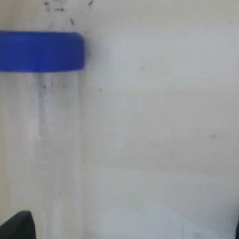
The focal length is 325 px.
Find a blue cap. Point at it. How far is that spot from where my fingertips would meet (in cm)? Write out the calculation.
Where the fingertips would meet: at (135, 231), depth: about 12.0 cm
Blue cap: at (37, 52), depth: about 11.3 cm
Forward = object depth - fingertip depth = 11.3 - 12.0 = -0.7 cm
Right of the fingertips: about -3.4 cm
Down from the fingertips: about -6.4 cm
Total distance = sqrt(forward^2 + right^2 + down^2) = sqrt((-0.7)^2 + (-3.4)^2 + (-6.4)^2) = 7.3 cm
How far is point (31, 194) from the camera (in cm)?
14.5
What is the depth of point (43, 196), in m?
0.145
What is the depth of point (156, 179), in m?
0.140
